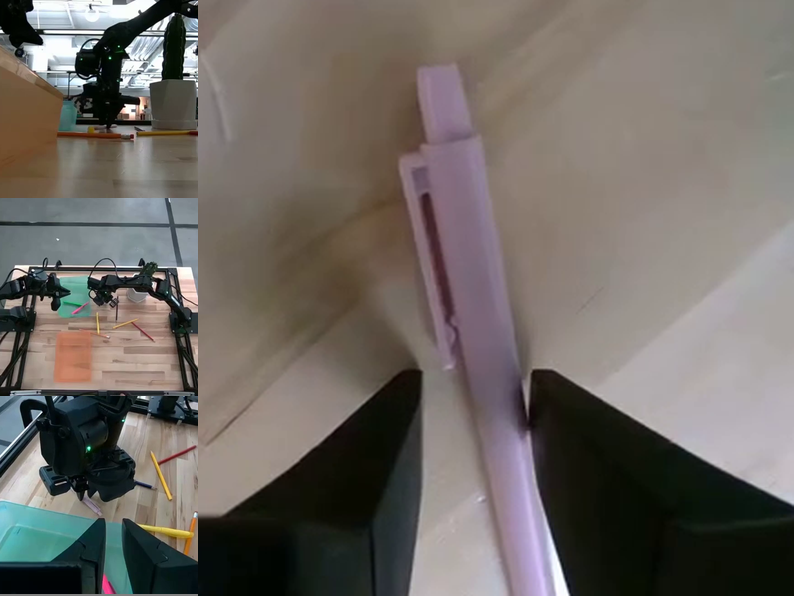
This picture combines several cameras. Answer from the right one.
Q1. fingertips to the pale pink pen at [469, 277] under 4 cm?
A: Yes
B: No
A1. A: Yes

